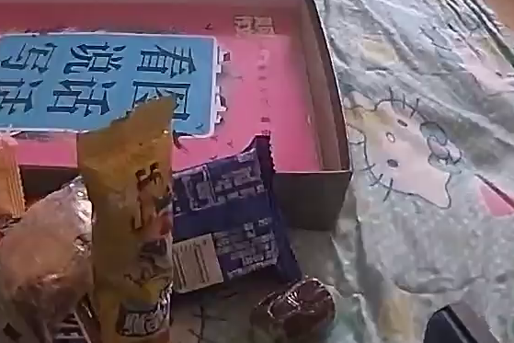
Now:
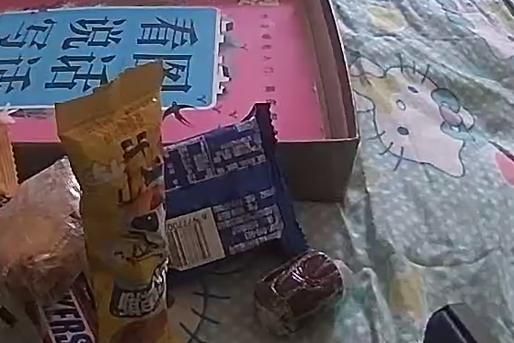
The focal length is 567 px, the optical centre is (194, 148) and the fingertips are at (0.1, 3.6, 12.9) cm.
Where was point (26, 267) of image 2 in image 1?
[34, 286]
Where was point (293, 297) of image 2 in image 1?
[288, 320]
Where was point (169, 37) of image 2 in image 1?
[168, 65]
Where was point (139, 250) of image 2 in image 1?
[147, 273]
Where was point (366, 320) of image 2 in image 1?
out of view
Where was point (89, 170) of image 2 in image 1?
[105, 198]
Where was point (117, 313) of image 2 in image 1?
[123, 332]
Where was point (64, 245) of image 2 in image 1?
[72, 267]
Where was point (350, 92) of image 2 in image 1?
[344, 124]
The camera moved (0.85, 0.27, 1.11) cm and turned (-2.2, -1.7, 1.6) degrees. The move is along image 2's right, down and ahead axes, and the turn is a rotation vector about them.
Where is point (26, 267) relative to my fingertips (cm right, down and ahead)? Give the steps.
In image 1: (34, 286)
Lens distortion: large, but it has little effect on this depth
Corrected for the turn = (34, 286) rotated by (2.2, 1.7, -1.6) degrees = (57, 266)
Parallax in x = 57 - 26 = 31 px
Pixels from centre = 57 - 194 = -137 px
Depth = (focal length · move right - pixels from centre · move ahead) / parallax = (567 · 0.85 - (-137) · 1.11) / 31 = (481.95 - (-152.07)) / 31 = 634.02 / 31 = 20.5 cm
Right of the camera ≈ -6.4 cm
Down from the camera ≈ 4.5 cm
Offset = (right, down, depth) - fingertips = (-6.4, 4.5, 20.5) - (0.1, 3.6, 12.9) = (-6.5, 0.9, 7.6) cm
Between the fingers? no
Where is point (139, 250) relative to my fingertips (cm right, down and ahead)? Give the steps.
In image 1: (147, 273)
Lens distortion: small
Corrected for the turn = (147, 273) rotated by (2.2, 1.7, -1.6) degrees = (167, 251)
Parallax in x = 167 - 139 = 28 px
Pixels from centre = 167 - 194 = -27 px
Depth = (focal length · move right - pixels from centre · move ahead) / parallax = (567 · 0.85 - (-27) · 1.11) / 28 = (481.95 - (-29.97)) / 28 = 511.92 / 28 = 18.3 cm
Right of the camera = (x - centre x) · depth / focal length = (139 - 194) · 18.3 / 567 = -1.8 cm
Down from the camera = (y - centre y) · depth / focal length = (250 - 148) · 18.3 / 567 = 3.3 cm
Offset = (right, down, depth) - fingertips = (-1.8, 3.3, 18.3) - (0.1, 3.6, 12.9) = (-1.9, -0.3, 5.4) cm
Between the fingers? no
